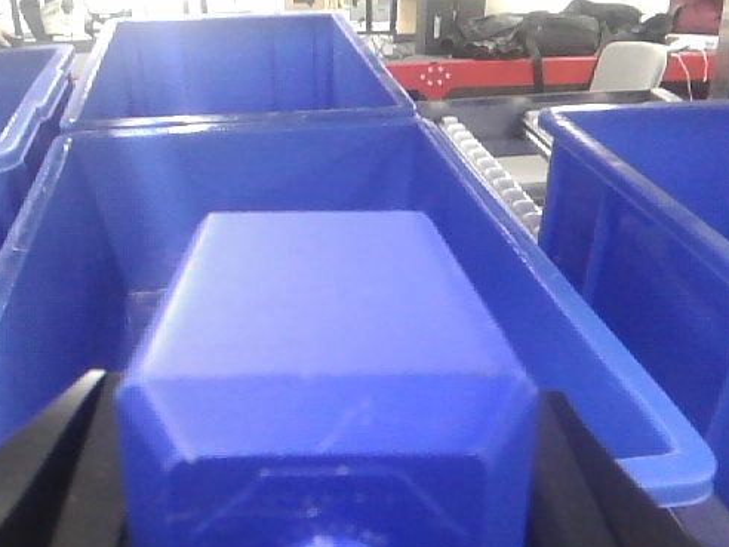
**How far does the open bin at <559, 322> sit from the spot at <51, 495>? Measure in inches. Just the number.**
15.2

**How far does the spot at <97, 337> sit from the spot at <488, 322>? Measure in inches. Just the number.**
23.7

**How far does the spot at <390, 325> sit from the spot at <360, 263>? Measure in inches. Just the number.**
0.8

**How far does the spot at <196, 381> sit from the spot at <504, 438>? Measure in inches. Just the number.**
1.2

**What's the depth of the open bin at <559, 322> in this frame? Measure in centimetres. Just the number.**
44.0

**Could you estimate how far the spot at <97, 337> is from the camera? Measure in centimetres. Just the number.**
63.3

